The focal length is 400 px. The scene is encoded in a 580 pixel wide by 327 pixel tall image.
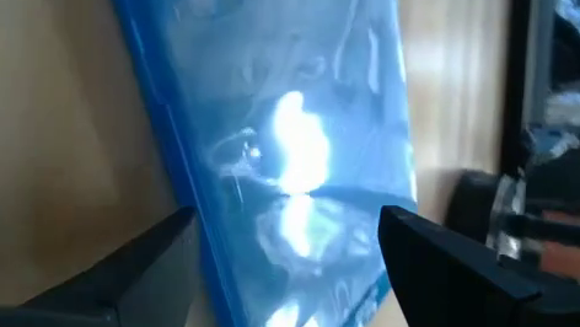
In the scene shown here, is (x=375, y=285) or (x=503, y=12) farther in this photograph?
(x=503, y=12)

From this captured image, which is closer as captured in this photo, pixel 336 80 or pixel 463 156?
pixel 336 80

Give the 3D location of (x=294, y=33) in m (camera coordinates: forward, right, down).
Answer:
(0.137, 0.001, -0.045)

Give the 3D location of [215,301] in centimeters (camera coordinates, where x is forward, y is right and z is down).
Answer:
(12.0, -2.3, 4.2)

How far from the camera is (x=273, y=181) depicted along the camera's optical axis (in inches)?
5.18

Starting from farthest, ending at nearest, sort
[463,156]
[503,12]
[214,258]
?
1. [503,12]
2. [463,156]
3. [214,258]

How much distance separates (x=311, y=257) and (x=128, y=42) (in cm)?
9.7

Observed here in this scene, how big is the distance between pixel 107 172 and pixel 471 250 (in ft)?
0.271

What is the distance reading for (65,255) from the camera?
89 millimetres

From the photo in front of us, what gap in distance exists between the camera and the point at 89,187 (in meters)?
0.092

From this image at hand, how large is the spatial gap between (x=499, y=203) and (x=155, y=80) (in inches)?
11.41

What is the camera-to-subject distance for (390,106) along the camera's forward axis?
194 millimetres

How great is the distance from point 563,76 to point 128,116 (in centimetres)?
329.6

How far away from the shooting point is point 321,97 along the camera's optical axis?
0.150 metres

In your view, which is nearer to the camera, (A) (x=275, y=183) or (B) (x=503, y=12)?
(A) (x=275, y=183)

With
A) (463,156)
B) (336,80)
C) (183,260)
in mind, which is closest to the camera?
(183,260)

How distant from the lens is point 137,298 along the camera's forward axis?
62mm

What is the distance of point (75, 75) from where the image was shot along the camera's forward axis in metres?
0.087

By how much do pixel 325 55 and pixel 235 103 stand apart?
0.165 ft

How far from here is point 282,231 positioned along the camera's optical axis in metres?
0.136

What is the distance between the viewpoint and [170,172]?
0.355 ft

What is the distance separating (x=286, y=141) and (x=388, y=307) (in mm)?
152

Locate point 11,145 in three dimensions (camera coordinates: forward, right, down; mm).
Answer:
(78, -58, -4)
